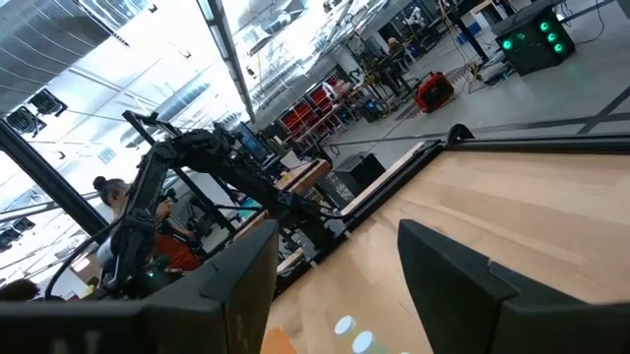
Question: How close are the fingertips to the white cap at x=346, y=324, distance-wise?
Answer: The white cap at x=346, y=324 is located 314 mm from the end effector's fingertips.

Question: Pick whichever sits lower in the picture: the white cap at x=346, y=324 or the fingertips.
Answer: The white cap at x=346, y=324 is lower in the picture.

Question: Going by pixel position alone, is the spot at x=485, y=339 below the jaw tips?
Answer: Yes.

